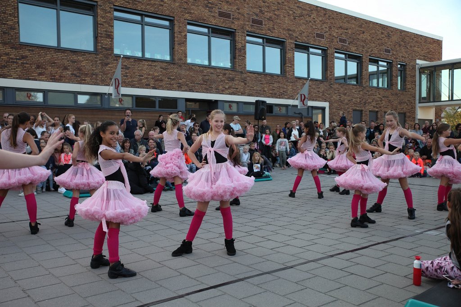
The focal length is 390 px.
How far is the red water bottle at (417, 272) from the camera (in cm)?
430.5
